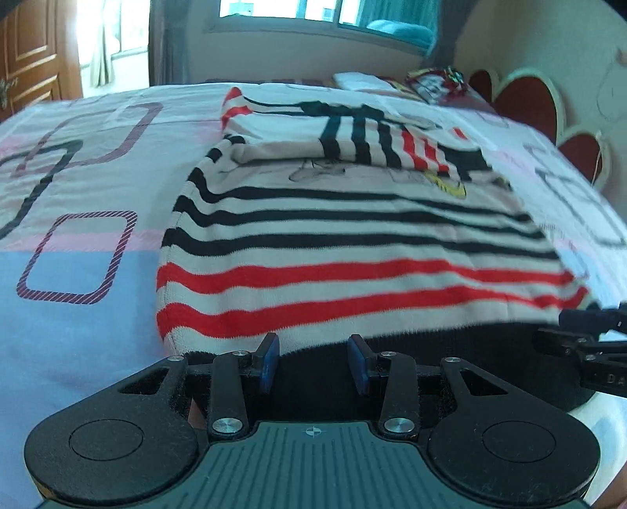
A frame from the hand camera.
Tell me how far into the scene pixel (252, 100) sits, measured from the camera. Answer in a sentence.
It's 450 millimetres away.
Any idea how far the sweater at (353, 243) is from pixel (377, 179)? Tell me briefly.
Looks like 120 millimetres.
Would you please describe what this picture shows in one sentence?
A striped knit garment in white, black and red lies on a patterned bed sheet, with black gripper jaws in the foreground and a window and a wooden door in the background.
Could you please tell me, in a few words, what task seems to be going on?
Folding a garment on a bed
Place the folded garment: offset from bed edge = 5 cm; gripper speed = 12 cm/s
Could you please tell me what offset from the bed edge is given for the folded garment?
5 cm
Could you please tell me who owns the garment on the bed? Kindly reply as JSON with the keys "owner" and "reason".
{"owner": null, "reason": "The photo cannot show who owns the garment."}
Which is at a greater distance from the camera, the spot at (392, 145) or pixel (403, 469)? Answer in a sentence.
That's the spot at (392, 145).
